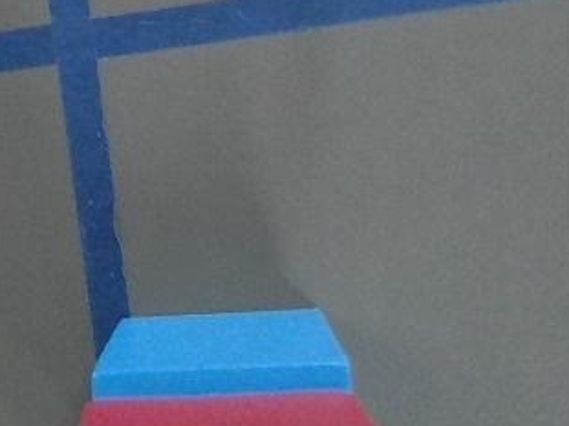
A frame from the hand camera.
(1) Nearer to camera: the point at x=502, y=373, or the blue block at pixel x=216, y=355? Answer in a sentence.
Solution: Of the point at x=502, y=373 and the blue block at pixel x=216, y=355, the one in front from the camera's view is the blue block at pixel x=216, y=355.
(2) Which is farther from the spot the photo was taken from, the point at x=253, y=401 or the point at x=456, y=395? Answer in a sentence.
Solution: Looking at the point at x=253, y=401 and the point at x=456, y=395, the one further back is the point at x=456, y=395.
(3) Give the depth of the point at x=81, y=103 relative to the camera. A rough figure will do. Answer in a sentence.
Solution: From the lens, the point at x=81, y=103 is about 21 cm away.
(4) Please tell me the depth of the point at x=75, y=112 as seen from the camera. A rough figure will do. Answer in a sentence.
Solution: The camera is separated from the point at x=75, y=112 by 21 cm.
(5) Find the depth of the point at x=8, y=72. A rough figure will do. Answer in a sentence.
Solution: Looking through the camera, the point at x=8, y=72 is about 21 cm away.
